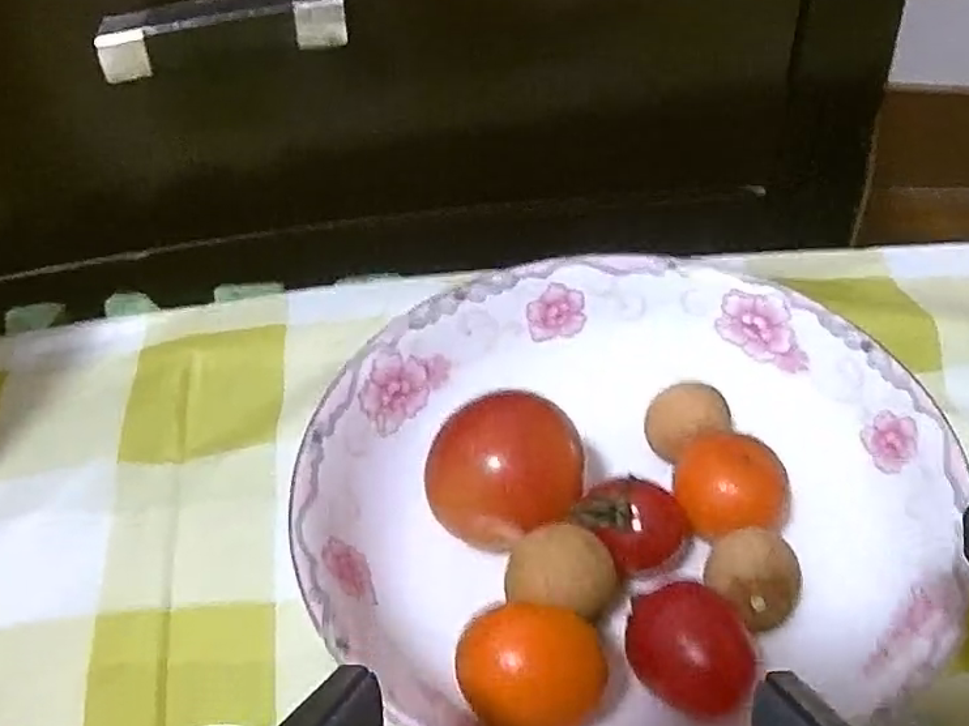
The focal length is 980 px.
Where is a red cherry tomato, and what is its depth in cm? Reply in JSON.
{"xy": [688, 647], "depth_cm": 22.6}
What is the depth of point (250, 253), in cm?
39.1
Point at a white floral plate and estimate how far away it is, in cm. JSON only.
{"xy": [593, 334], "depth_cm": 31.5}
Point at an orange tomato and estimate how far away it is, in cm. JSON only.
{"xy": [528, 665], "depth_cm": 21.3}
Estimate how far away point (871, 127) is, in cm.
41.2
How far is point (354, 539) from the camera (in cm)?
25.6
